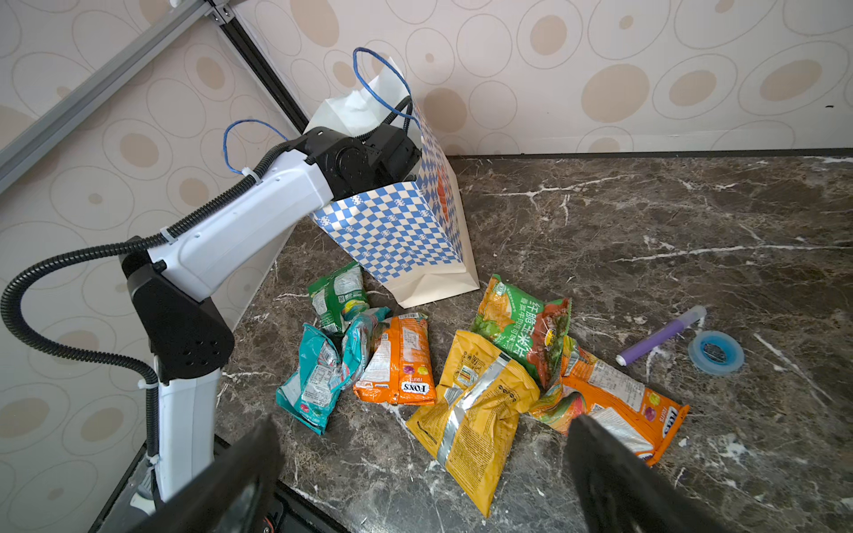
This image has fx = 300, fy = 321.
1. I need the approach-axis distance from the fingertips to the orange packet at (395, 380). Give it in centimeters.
The orange packet at (395, 380) is 27.9 cm ahead.
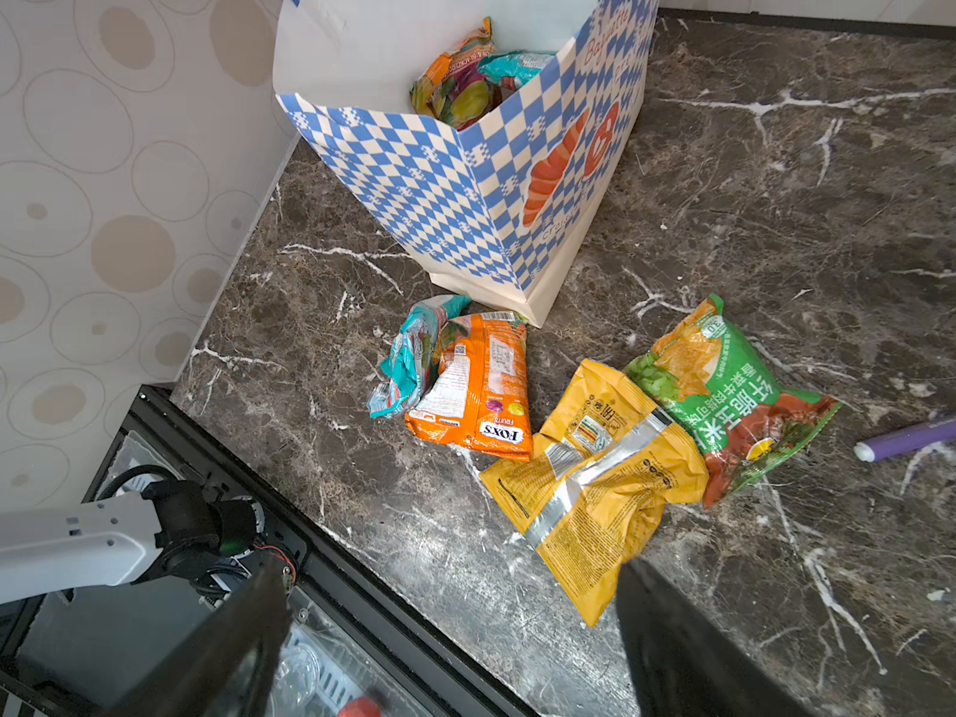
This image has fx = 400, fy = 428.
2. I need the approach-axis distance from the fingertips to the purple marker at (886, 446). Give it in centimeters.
The purple marker at (886, 446) is 19.8 cm ahead.
